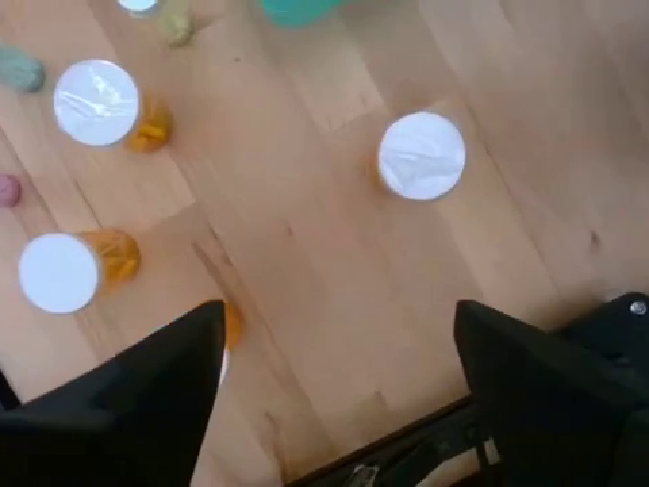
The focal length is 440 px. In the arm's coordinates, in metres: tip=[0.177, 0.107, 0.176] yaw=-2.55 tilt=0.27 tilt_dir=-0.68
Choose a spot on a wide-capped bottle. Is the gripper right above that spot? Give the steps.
Wide-capped bottle: at (421, 153)
Going straight down, the gripper lands at: (347, 244)
Offset right in the picture ~ 0.038 m
Offset up in the picture ~ 0.054 m
Picture right, in the arm's axes = (cos(yaw), sin(yaw)) = (cos(-2.55), sin(-2.55)) = (-0.830, -0.558)
Picture up, in the arm's axes = (-sin(yaw), cos(yaw)) = (0.558, -0.830)
Move = offset right * picture right + offset up * picture up = 0.038 * (-0.830, -0.558) + 0.054 * (0.558, -0.830) = (-0.001, -0.066) m
New position = tip + move = (0.177, 0.107) + (-0.001, -0.066) = (0.176, 0.041) m
Distance to move = sqrt((-0.001)**2 + (-0.066)**2) = 0.066 m
Lined up (within 0.02 m)? 0.066 >= 0.02, so no
